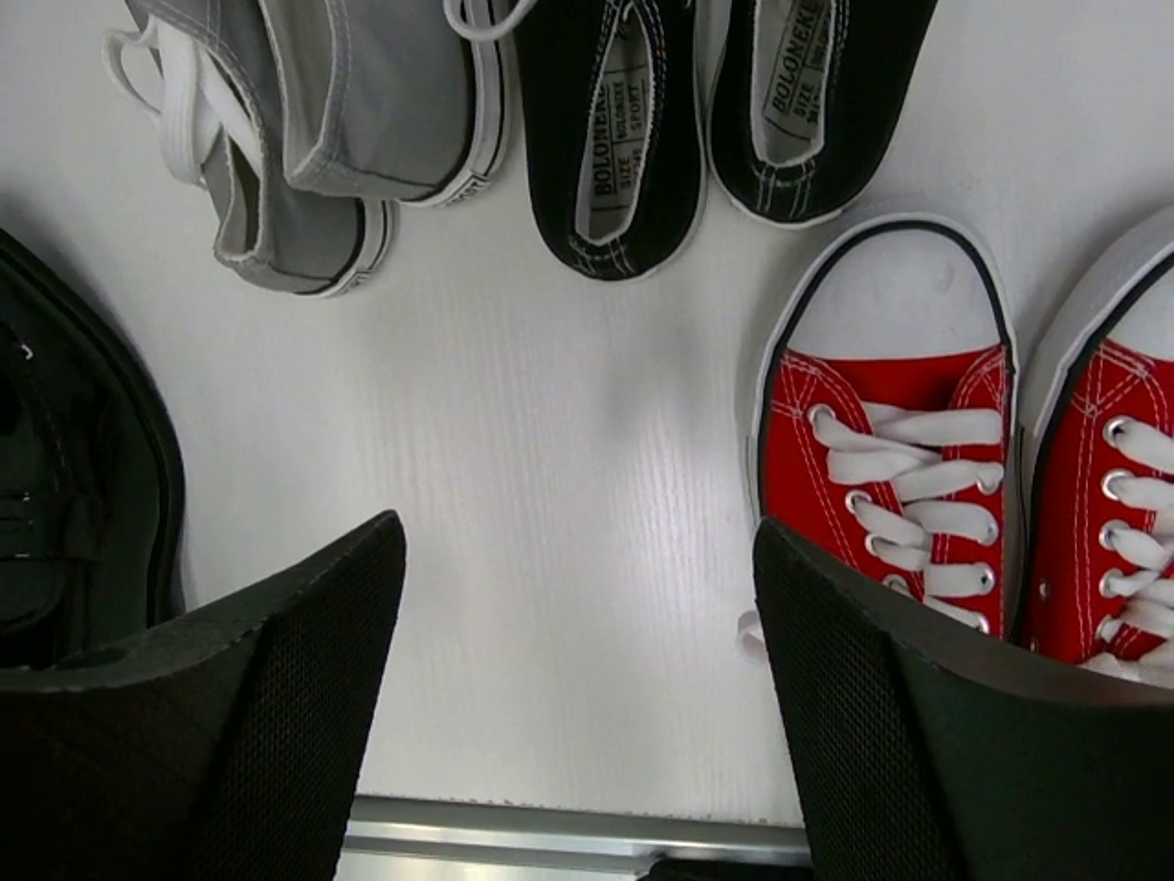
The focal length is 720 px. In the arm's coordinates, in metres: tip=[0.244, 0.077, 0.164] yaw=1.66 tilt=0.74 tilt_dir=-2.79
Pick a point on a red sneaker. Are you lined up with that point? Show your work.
Red sneaker: pixel (886, 380)
Going straight down, the gripper lands at: (667, 426)
Offset right in the image ≈ 0.076 m
Offset up in the image ≈ 0.024 m
Image right, in the arm's axes = (cos(yaw), sin(yaw)) = (cos(1.66), sin(1.66)) = (-0.089, 0.996)
Image up, in the arm's axes = (-sin(yaw), cos(yaw)) = (-0.996, -0.089)
Move = offset right * image right + offset up * image up = 0.076 * (-0.089, 0.996) + 0.024 * (-0.996, -0.089) = (-0.031, 0.074) m
Target = tip + move = (0.244, 0.077) + (-0.031, 0.074) = (0.213, 0.151) m
Distance to move = sqrt((-0.031)^2 + 0.074^2) = 0.080 m
Lined up (within 0.02 m)? 0.080 >= 0.02, so no
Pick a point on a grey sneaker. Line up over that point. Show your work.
Grey sneaker: pixel (393, 105)
Going straight down, the gripper lands at: (667, 426)
Offset right in the image ≈ -0.087 m
Offset up in the image ≈ 0.113 m
Image right, in the arm's axes = (cos(yaw), sin(yaw)) = (cos(1.66), sin(1.66)) = (-0.089, 0.996)
Image up, in the arm's axes = (-sin(yaw), cos(yaw)) = (-0.996, -0.089)
Move = offset right * image right + offset up * image up = -0.087 * (-0.089, 0.996) + 0.113 * (-0.996, -0.089) = (-0.105, -0.097) m
Target = tip + move = (0.244, 0.077) + (-0.105, -0.097) = (0.139, -0.020) m
Distance to move = sqrt((-0.105)^2 + (-0.097)^2) = 0.143 m
Lined up already (within 0.02 m)? 0.143 >= 0.02, so no
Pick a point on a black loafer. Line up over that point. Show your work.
Black loafer: pixel (780, 136)
Going straight down, the gripper lands at: (667, 426)
Offset right in the image ≈ 0.040 m
Offset up in the image ≈ 0.105 m
Image right, in the arm's axes = (cos(yaw), sin(yaw)) = (cos(1.66), sin(1.66)) = (-0.089, 0.996)
Image up, in the arm's axes = (-sin(yaw), cos(yaw)) = (-0.996, -0.089)
Move = offset right * image right + offset up * image up = 0.040 * (-0.089, 0.996) + 0.105 * (-0.996, -0.089) = (-0.108, 0.030) m
Target = tip + move = (0.244, 0.077) + (-0.108, 0.030) = (0.136, 0.107) m
Distance to move = sqrt((-0.108)^2 + 0.030^2) = 0.112 m
Lined up already (within 0.02 m)? 0.112 >= 0.02, so no
